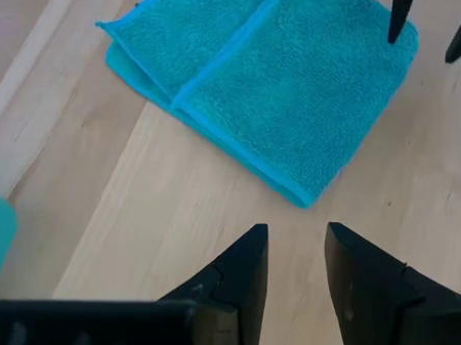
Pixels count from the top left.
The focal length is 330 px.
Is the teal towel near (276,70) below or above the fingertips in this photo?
above
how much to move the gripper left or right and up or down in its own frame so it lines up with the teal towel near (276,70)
0.2 in to the left, then 2.0 in up
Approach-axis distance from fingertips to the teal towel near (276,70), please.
5.9 in
